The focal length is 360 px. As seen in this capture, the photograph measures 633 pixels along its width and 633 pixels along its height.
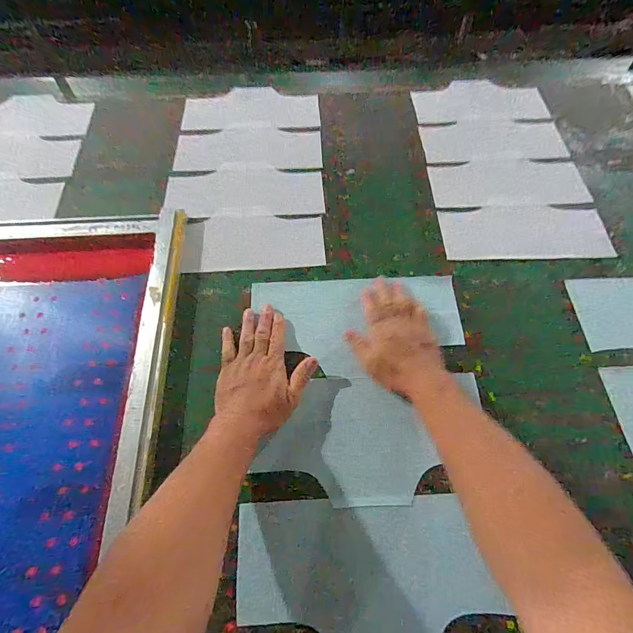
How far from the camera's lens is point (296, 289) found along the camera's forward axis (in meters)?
0.588

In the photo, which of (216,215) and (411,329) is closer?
(411,329)

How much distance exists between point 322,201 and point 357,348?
0.307 meters

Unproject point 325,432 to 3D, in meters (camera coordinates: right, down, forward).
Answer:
(0.012, 0.158, 0.485)

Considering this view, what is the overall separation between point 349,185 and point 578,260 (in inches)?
16.78

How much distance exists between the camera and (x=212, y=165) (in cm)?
72.2

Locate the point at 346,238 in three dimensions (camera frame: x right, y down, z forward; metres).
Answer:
(0.054, -0.139, 0.636)

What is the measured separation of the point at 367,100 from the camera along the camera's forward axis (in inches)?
31.50

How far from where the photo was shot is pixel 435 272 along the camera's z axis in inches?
23.62

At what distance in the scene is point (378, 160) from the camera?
2.367ft

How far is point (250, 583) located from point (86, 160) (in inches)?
32.35

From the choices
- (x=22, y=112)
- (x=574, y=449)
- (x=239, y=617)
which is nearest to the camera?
(x=239, y=617)

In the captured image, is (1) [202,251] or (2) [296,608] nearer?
(2) [296,608]

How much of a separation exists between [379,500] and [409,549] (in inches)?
2.41

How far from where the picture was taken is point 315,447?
0.476 meters

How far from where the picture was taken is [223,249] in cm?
62.5

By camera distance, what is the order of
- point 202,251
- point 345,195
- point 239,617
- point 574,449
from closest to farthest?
point 239,617
point 574,449
point 202,251
point 345,195

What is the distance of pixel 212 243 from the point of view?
625 mm

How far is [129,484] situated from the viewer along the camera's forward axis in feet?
1.434

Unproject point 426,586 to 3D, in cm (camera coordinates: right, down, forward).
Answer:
(12.7, 31.3, 41.2)

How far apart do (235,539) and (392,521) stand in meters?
0.194

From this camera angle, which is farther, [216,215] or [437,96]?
[437,96]

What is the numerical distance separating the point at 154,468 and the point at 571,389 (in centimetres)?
59.1
